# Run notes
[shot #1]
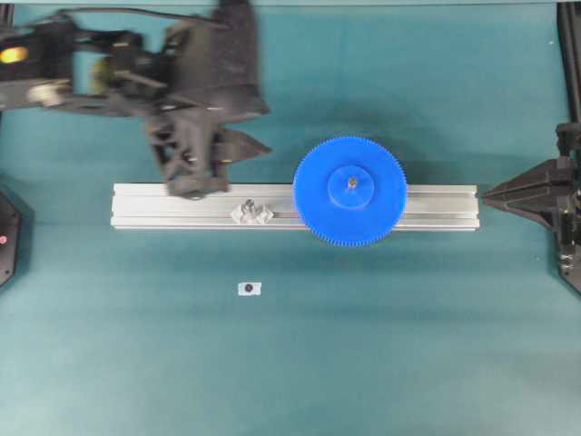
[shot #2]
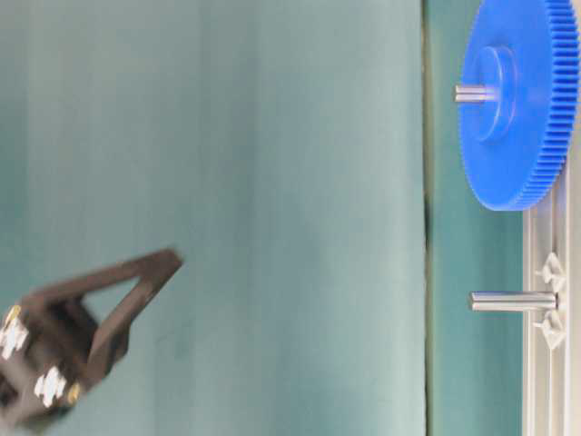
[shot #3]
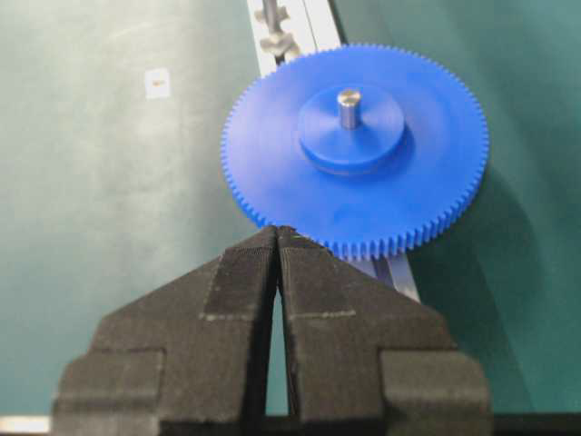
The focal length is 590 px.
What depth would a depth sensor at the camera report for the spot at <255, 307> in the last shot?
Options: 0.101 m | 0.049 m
0.101 m
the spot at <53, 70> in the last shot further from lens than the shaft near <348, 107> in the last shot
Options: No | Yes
Yes
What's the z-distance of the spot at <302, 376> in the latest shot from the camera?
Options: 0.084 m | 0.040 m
0.084 m
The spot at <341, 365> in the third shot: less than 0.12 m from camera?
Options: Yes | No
Yes
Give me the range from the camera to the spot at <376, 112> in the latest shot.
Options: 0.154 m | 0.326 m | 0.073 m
0.326 m
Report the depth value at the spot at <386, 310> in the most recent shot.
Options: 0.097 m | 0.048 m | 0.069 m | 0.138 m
0.097 m
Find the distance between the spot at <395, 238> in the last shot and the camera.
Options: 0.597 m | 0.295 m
0.295 m
